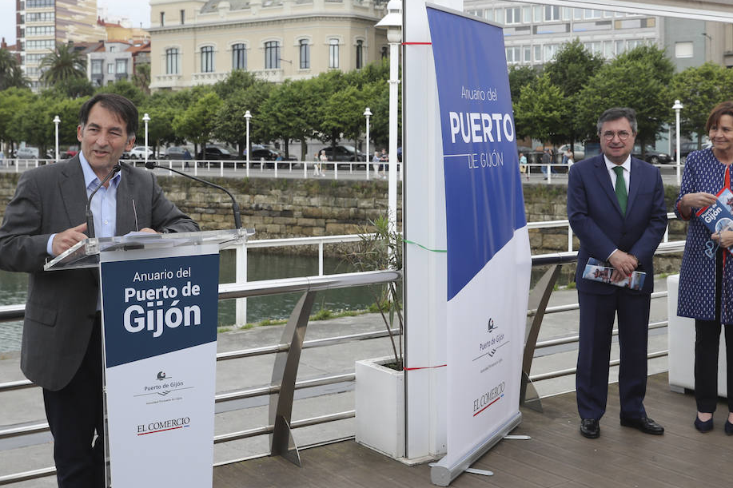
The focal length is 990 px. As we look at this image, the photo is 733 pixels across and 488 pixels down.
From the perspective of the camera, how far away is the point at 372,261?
498 cm

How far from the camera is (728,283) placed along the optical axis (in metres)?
4.78

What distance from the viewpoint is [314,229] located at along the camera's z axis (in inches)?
1458

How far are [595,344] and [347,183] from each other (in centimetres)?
3178

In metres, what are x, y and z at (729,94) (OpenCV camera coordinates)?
(15.49, -6.38, 41.93)

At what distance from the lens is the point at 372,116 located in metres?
52.1

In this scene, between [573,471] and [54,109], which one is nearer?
[573,471]

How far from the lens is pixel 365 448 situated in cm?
471

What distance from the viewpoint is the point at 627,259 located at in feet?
15.2

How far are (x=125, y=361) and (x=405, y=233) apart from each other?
193cm

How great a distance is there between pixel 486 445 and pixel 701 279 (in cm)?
138

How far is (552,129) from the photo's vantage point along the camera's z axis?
4535cm

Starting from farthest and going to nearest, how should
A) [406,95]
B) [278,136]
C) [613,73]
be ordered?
[278,136] > [613,73] > [406,95]

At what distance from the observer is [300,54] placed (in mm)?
76376

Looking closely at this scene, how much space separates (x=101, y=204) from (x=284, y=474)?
171 cm

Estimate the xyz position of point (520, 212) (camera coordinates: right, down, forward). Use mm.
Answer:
(752, -152, 4803)

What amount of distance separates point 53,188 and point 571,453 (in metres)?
2.73

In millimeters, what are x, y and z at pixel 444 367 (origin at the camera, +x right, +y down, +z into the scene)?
(364, 576, 4567)

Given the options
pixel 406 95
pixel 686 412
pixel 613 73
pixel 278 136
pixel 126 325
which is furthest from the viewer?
pixel 278 136

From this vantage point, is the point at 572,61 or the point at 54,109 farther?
the point at 54,109

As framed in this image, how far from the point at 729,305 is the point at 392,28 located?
7147 millimetres

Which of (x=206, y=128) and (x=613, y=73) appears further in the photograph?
(x=206, y=128)

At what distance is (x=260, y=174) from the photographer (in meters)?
40.6
